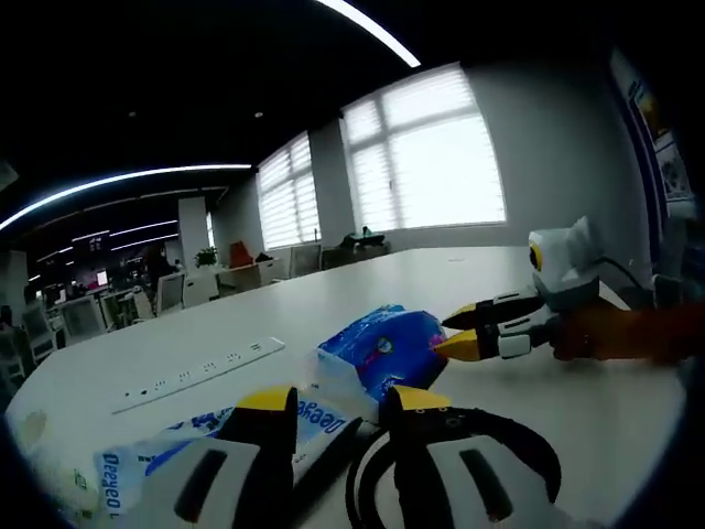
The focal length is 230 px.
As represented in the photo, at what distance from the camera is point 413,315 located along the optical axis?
0.248m

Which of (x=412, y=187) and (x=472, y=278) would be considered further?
(x=412, y=187)

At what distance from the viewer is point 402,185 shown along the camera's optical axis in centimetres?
229.7

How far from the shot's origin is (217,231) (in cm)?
514.7

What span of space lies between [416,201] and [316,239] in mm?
1604

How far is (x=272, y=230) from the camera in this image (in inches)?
158.93

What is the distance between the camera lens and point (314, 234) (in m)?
3.321

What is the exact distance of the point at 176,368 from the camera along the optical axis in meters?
0.275

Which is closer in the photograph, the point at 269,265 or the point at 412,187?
the point at 412,187

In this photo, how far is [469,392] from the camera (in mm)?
179

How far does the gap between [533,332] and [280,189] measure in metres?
4.117

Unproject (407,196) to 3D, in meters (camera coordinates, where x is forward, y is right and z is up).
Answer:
(2.295, 0.607, 0.872)

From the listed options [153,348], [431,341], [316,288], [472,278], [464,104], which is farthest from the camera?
[464,104]

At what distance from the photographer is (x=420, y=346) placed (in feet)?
0.737

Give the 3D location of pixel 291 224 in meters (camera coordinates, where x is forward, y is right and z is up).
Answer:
(3.637, -0.939, 0.897)

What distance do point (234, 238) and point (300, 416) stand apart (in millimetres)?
5559

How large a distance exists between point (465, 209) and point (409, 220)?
2.042ft
